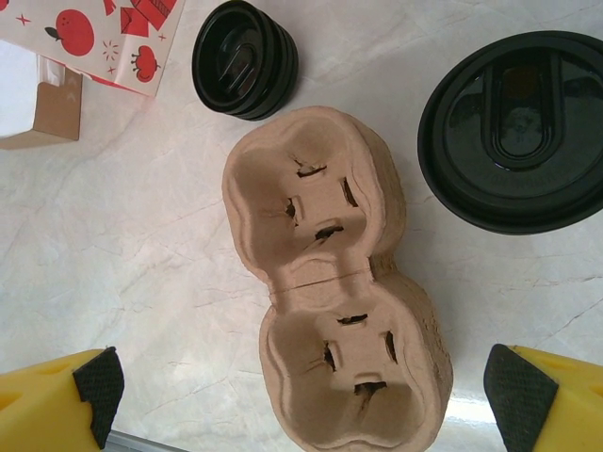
Question: How far does the hand have to reach forward to get level with the takeout coffee at (513, 132)? Roughly is fine. Reply in plain English.
Answer: About 9 cm.

Question: how to center the jaws on the takeout coffee at (513, 132)? left or right, up or down, how much
Roughly is fine. Reply in plain English.
Answer: That's 9 cm right and 4 cm up.

